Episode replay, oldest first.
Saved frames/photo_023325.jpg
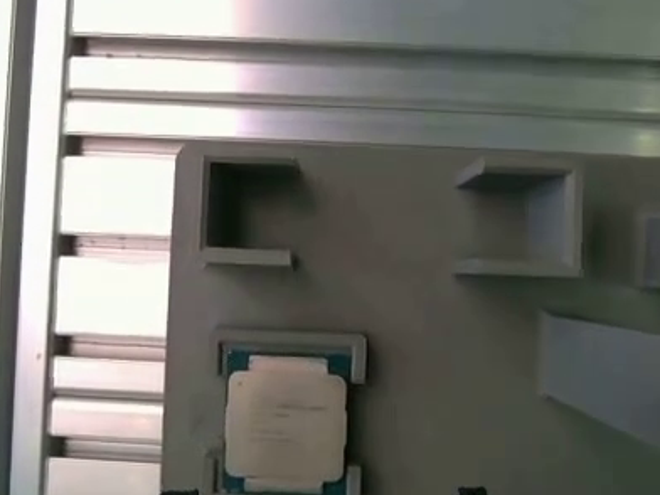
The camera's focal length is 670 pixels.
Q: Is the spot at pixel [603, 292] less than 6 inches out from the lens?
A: no
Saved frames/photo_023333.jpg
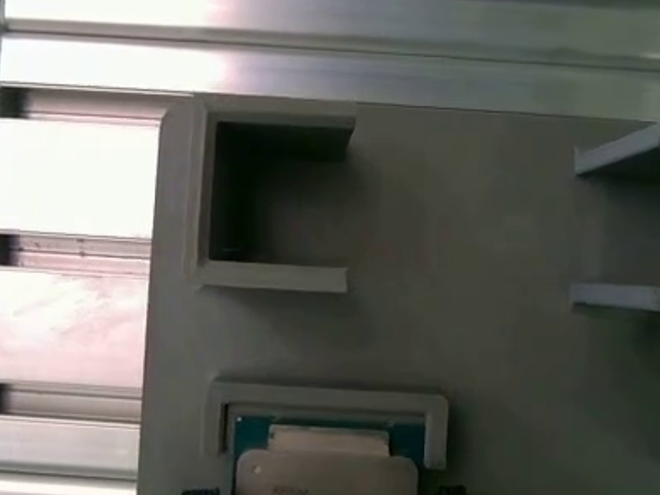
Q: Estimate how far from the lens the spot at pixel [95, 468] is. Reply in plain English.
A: Approximately 6.8 inches.
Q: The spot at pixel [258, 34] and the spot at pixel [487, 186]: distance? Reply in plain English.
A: They're about 2.9 inches apart.
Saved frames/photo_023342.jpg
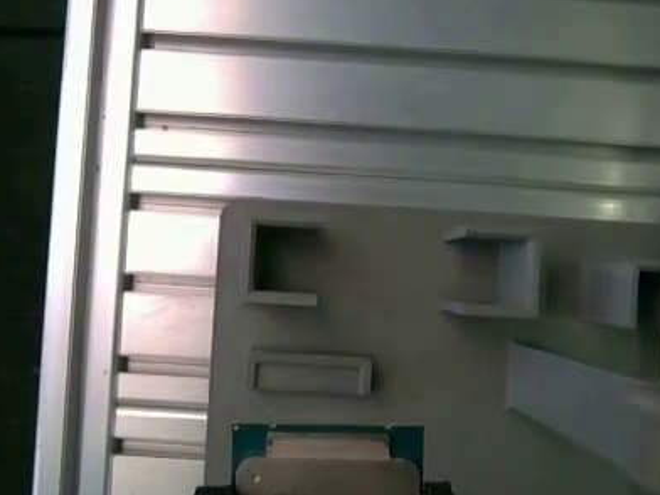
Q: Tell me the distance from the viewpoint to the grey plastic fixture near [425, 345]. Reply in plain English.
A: Looks like 12.7 inches.
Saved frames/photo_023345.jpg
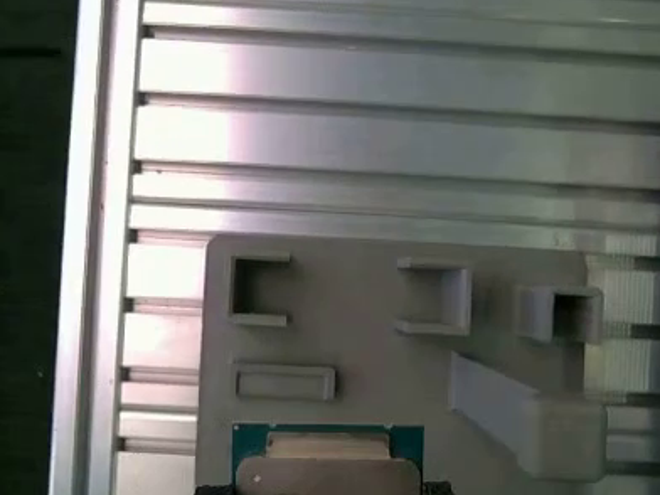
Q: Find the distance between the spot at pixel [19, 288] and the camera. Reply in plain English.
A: The camera is 46.8 inches from the spot at pixel [19, 288].
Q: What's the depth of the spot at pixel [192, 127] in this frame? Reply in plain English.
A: It's 15.1 inches away.
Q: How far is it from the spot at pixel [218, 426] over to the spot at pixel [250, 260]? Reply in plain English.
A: 3.8 inches or so.
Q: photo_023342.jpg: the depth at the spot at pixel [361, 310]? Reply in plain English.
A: Depth: 12.7 inches.
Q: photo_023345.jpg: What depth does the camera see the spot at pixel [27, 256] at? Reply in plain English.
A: Estimated at 47.0 inches.
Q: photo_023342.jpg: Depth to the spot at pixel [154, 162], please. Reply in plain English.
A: About 12.8 inches from the camera.
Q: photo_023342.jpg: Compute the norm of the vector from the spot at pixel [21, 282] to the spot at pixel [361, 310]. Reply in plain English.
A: 38.7 inches or so.
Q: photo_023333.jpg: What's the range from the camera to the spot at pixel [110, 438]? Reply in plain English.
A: It's roughly 6.8 inches from the lens.
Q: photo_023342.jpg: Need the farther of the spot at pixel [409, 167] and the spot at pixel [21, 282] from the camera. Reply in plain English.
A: The spot at pixel [21, 282] is farther.
